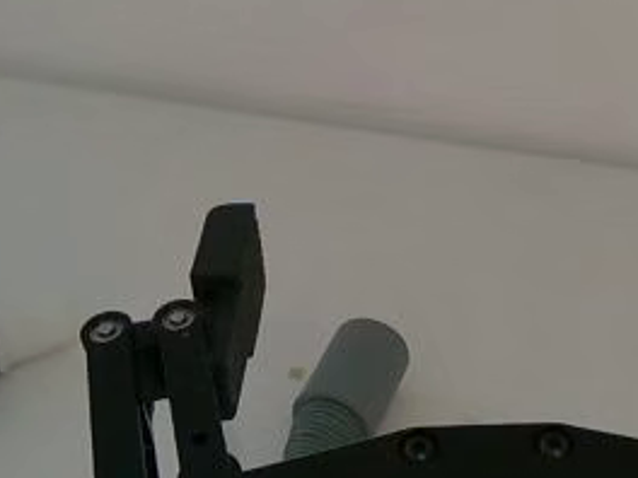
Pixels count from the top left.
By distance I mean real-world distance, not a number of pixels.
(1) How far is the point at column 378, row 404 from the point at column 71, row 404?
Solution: around 103 mm
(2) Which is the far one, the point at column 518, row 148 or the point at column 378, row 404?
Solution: the point at column 518, row 148
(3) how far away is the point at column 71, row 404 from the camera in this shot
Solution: around 334 mm
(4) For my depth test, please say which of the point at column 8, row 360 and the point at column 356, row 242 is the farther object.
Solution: the point at column 356, row 242
